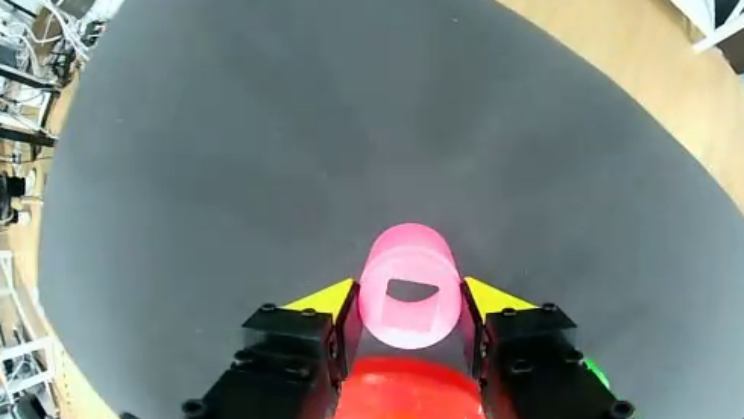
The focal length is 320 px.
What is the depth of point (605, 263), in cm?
20.9
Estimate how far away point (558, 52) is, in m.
0.219
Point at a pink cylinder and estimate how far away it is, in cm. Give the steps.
Location: (389, 321)
Edges: (360, 286), (459, 286)
Apparent size = 459 - 360 = 99 px
Physical size ≈ 3.5 cm
Distance = focal length * physical size / apparent size = 320 * 3.5 / 99 = 11.3 cm
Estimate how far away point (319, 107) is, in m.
0.213
